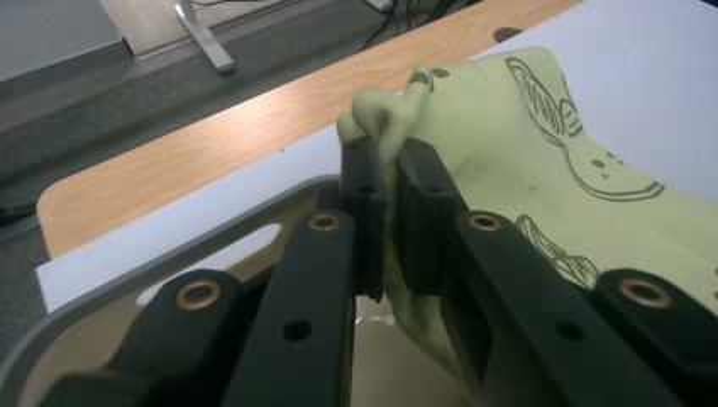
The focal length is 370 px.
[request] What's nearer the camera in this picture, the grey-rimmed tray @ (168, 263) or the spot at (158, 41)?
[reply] the grey-rimmed tray @ (168, 263)
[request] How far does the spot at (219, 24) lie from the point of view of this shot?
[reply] 1580 millimeters
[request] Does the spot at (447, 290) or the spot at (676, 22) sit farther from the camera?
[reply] the spot at (676, 22)
